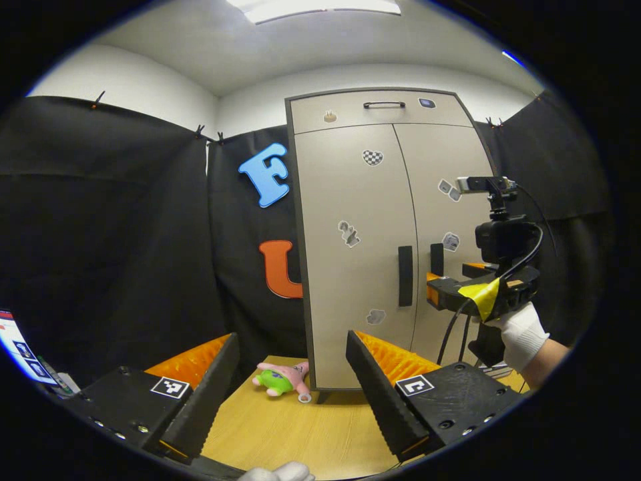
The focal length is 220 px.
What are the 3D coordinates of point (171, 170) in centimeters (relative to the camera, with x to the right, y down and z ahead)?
(-67.6, -37.9, 75.9)

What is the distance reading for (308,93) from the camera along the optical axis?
0.490 metres

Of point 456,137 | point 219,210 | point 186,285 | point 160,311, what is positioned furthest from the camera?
point 219,210

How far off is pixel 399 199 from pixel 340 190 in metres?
0.139

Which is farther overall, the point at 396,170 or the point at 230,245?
the point at 230,245

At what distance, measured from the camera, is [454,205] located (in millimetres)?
428

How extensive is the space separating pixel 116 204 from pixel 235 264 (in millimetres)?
696

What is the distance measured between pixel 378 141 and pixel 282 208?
0.702m

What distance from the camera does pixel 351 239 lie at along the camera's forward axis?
1.560 ft

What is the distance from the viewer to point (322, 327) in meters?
0.494

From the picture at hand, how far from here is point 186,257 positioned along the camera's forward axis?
32.28 inches

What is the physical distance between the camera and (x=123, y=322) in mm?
480

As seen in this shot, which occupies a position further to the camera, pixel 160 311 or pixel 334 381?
pixel 160 311

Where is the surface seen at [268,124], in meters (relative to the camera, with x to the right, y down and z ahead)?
(-0.376, -1.033, 1.408)

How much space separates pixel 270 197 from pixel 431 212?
0.826m

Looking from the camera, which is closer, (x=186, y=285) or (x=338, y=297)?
(x=338, y=297)

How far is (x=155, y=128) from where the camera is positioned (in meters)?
0.644

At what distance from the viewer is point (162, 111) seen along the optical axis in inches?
36.00

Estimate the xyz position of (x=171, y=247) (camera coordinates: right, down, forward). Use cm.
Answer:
(-63.4, 3.2, 75.2)

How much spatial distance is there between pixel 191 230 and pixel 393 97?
99.9cm

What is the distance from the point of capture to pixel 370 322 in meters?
0.478

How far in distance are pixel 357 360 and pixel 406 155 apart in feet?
1.637

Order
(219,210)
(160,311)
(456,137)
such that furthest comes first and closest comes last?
1. (219,210)
2. (160,311)
3. (456,137)
